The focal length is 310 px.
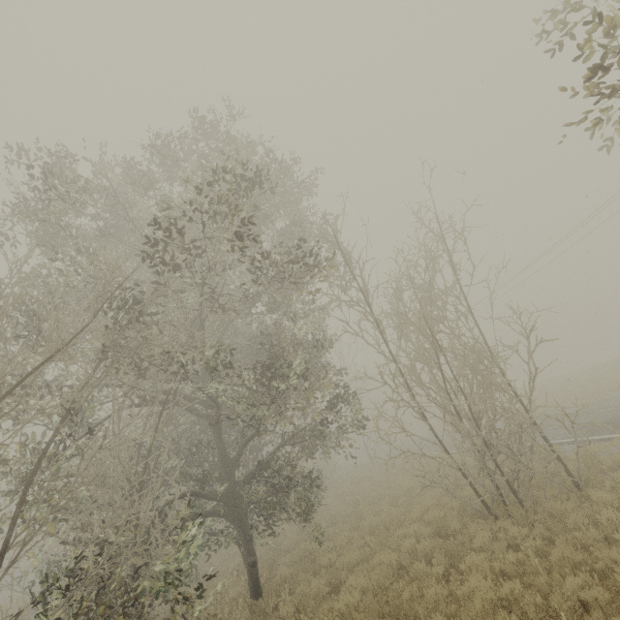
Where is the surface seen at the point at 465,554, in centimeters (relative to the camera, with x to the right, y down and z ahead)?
(368, 579, 733)

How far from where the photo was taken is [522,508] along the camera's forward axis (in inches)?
328

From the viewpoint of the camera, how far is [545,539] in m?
7.25

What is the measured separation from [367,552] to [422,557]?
212 centimetres

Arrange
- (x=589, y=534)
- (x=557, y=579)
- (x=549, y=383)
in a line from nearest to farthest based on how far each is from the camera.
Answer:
(x=557, y=579)
(x=589, y=534)
(x=549, y=383)

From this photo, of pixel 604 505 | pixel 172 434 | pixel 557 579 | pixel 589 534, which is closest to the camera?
pixel 557 579

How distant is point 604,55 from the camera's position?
4.05m

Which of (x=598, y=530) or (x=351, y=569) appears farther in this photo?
(x=351, y=569)

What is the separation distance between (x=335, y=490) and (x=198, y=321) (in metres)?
19.1

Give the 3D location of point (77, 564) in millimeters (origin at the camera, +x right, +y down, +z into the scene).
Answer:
(-4257, 4646, 5664)

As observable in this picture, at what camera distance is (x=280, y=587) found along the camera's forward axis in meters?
9.53

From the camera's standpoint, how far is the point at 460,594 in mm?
6539

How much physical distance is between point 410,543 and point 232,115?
16318mm

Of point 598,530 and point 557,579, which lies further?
point 598,530

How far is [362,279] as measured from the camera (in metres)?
11.1

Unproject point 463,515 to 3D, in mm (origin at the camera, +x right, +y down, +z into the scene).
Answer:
(5089, 6822, 10273)

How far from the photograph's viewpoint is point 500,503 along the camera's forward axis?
916 centimetres

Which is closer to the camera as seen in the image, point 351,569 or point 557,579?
point 557,579

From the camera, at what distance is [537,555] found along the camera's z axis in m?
6.47

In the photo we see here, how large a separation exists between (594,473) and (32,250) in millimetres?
17044

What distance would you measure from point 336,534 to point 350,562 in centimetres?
394

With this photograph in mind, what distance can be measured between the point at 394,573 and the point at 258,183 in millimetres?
11111

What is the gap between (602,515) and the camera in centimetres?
671
